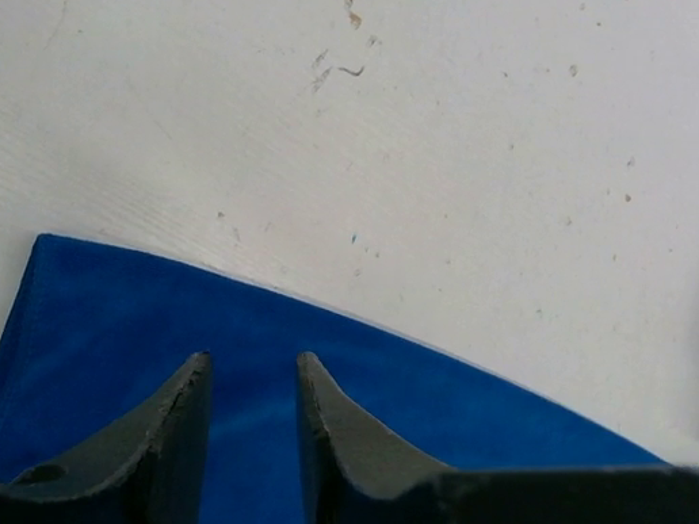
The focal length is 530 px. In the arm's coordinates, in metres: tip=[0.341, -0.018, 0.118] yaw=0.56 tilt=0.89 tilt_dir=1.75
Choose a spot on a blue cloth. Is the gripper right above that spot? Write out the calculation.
Blue cloth: at (107, 320)
Going straight down, the gripper lands at: (166, 315)
Gap right in the picture ≈ -0.027 m
Gap up in the picture ≈ -0.001 m
Picture right, in the arm's axes = (cos(yaw), sin(yaw)) = (cos(0.56), sin(0.56)) = (0.847, 0.531)
Picture up, in the arm's axes = (-sin(yaw), cos(yaw)) = (-0.531, 0.847)
Move = gap right × picture right + gap up × picture up = -0.027 × (0.847, 0.531) + (-0.001) × (-0.531, 0.847) = (-0.022, -0.015) m
Goal = tip + move = (0.341, -0.018) + (-0.022, -0.015) = (0.319, -0.033) m
Distance to move = √((-0.022)² + (-0.015)²) = 0.027 m
Lined up (within 0.02 m)? 0.027 ≥ 0.02, so no
